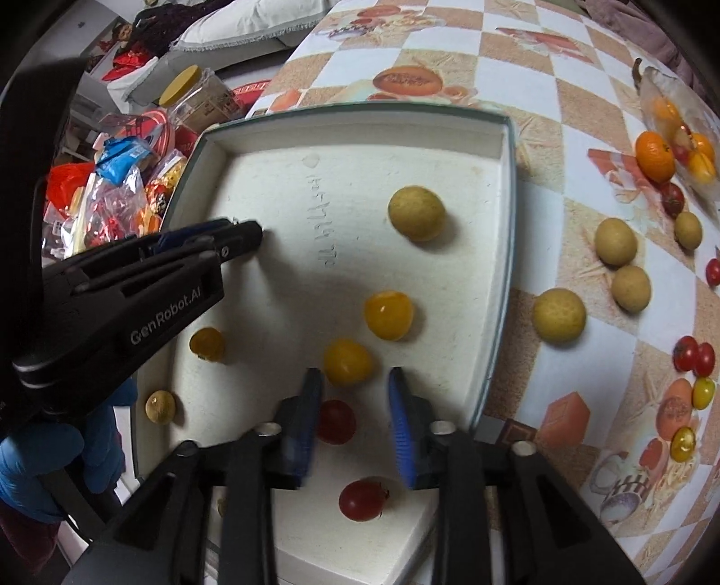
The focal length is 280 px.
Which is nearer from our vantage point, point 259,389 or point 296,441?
point 296,441

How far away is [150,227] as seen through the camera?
0.321 metres

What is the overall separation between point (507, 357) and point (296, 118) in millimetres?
177

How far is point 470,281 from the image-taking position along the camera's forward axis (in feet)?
0.404

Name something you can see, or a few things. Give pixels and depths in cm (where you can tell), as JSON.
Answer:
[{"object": "yellow cherry tomato", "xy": [348, 362], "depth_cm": 11.6}, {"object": "mandarin", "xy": [655, 155]}, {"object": "tan longan", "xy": [416, 213], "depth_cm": 11.2}]

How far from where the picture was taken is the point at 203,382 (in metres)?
0.163

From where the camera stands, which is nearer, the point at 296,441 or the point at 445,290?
the point at 296,441

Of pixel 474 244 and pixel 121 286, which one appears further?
pixel 474 244

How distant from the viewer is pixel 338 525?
125mm

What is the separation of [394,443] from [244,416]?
9.1 centimetres

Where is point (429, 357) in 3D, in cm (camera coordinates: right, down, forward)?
(3.5, 2.3, 12.5)

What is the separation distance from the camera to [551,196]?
11.5 centimetres

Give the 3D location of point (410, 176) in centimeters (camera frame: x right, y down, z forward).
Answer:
(3.2, -7.2, 13.8)

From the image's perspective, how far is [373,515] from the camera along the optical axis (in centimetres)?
10.6

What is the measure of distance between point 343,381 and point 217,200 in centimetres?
16.4

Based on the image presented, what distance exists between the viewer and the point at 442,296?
12.6 cm

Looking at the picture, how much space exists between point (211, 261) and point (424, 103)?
0.123 m

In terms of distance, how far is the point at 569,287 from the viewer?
109 millimetres
